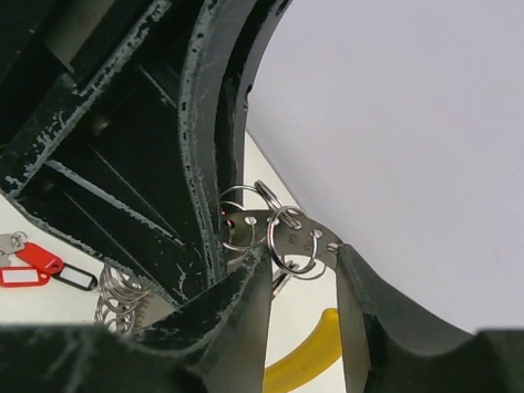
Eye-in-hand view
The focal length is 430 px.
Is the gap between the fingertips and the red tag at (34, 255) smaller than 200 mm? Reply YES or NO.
NO
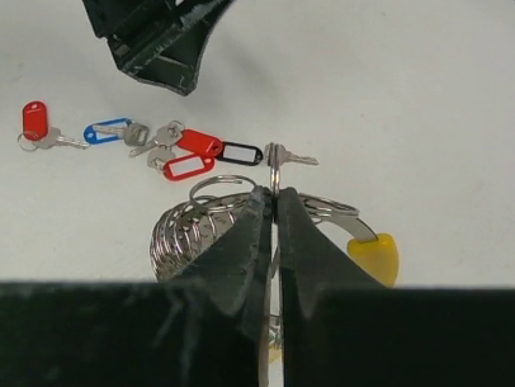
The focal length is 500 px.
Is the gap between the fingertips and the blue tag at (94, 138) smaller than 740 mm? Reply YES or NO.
YES
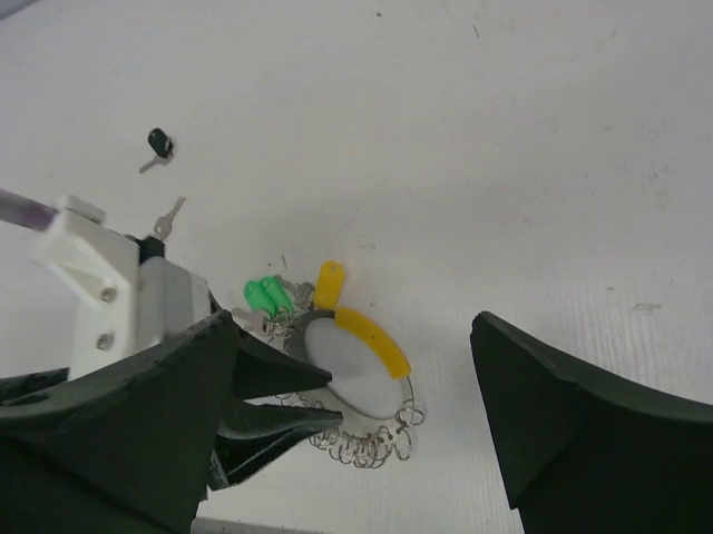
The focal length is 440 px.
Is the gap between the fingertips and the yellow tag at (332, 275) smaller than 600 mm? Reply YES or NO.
YES
